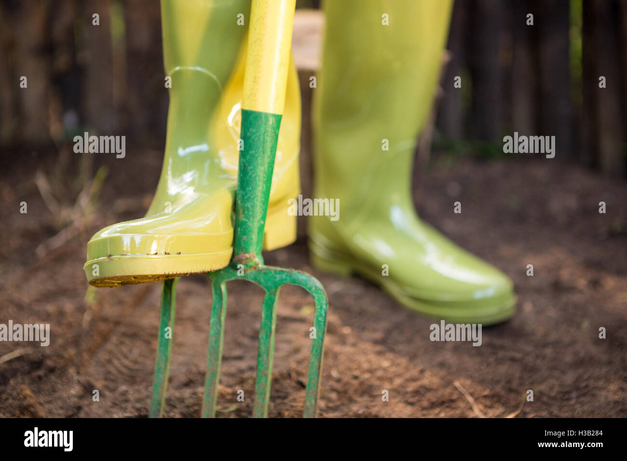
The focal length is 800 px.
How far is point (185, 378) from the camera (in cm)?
106.0
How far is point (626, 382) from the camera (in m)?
1.075
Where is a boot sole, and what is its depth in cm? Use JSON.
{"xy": [181, 262], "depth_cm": 88.4}
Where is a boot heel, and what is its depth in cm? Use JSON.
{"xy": [279, 229], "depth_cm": 104.3}
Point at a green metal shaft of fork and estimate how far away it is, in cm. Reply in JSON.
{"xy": [254, 184], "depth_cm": 93.6}
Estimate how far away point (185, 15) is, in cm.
96.2
